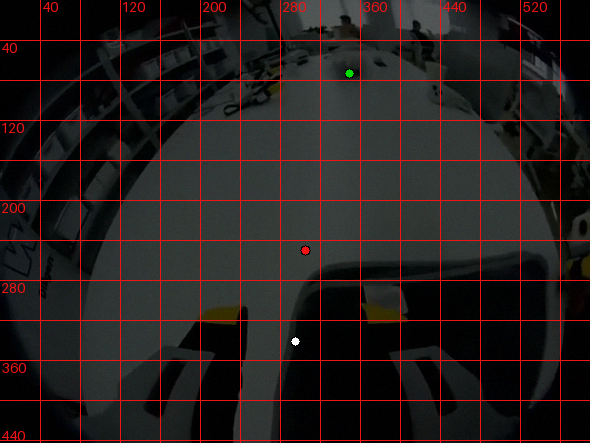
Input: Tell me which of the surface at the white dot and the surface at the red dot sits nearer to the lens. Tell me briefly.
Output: The surface at the white dot, I think.
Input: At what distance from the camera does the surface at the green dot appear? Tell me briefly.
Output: I'd estimate 0.551 m.
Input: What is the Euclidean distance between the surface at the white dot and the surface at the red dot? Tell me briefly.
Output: The distance is about 0.107 m.
